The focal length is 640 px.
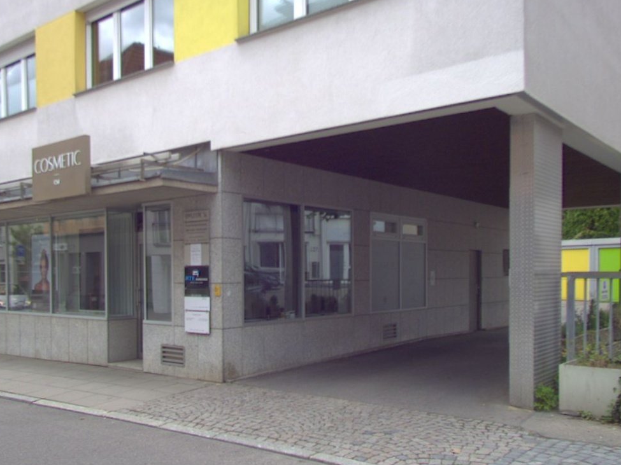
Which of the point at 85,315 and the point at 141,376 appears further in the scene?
the point at 85,315

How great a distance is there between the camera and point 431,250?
13.8 metres

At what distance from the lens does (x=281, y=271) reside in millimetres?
9661

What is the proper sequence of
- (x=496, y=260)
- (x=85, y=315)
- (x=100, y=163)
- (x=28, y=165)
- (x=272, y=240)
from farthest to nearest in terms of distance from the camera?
(x=496, y=260), (x=28, y=165), (x=85, y=315), (x=272, y=240), (x=100, y=163)

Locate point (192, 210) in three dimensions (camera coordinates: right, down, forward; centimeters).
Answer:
(-165, -30, 881)

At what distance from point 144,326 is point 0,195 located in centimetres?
516

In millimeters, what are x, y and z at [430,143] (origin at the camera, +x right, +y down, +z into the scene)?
(1615, -1172, 8960)

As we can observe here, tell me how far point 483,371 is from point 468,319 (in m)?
6.42

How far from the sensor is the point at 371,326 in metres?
11.7

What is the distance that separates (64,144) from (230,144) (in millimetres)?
2436

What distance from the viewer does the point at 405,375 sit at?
8.65 metres

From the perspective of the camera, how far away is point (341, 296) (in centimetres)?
1146

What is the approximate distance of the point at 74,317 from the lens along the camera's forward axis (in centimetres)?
1062

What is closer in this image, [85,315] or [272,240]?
[272,240]

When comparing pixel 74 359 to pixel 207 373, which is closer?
pixel 207 373

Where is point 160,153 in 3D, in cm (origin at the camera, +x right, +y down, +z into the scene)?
(-193, -98, 809)

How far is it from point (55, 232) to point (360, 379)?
20.9ft

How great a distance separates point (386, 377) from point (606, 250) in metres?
21.3

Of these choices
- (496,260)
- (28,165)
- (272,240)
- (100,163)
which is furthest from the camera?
(496,260)

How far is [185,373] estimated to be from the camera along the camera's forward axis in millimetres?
8901

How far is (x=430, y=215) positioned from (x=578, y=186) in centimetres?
298

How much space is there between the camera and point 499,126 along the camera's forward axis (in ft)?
26.7

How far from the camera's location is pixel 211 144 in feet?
28.4
